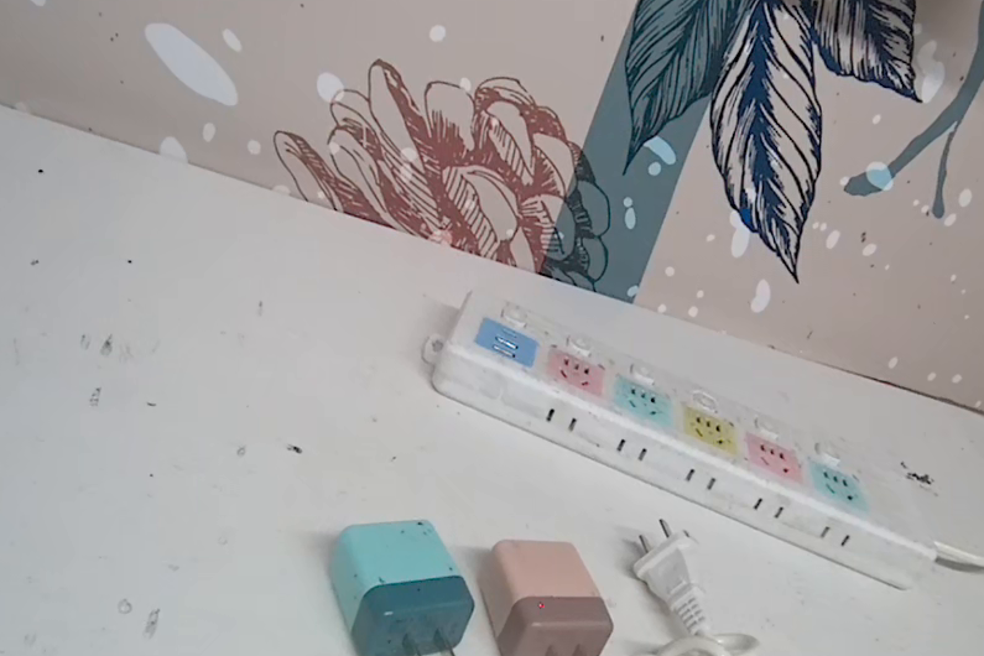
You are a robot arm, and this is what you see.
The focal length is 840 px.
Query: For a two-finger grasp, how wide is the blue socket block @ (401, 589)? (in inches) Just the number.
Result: 1.8
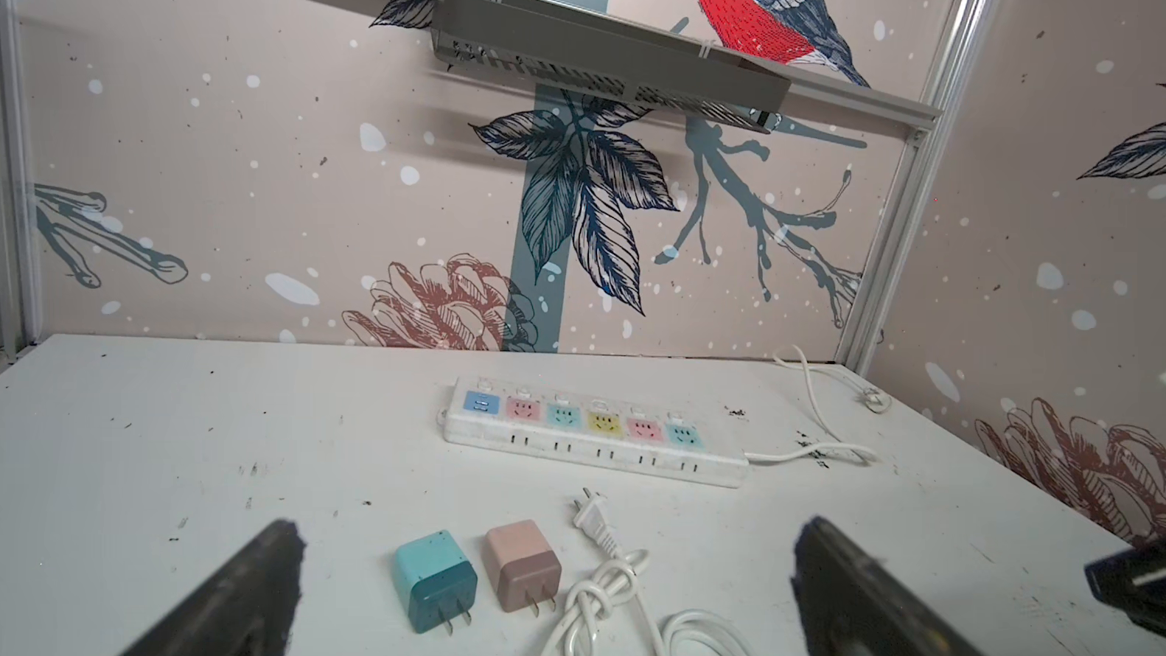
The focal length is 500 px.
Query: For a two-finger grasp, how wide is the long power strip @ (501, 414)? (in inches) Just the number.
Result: 2.9
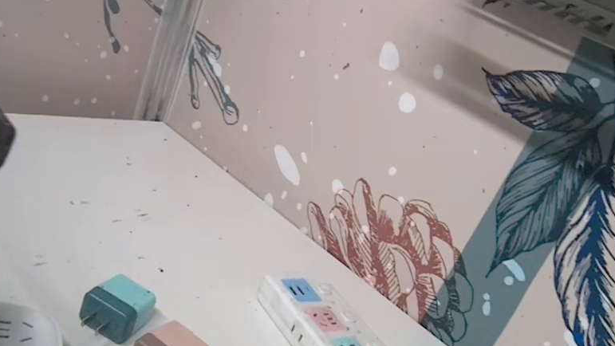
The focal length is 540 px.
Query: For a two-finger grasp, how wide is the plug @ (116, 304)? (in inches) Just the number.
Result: 1.9
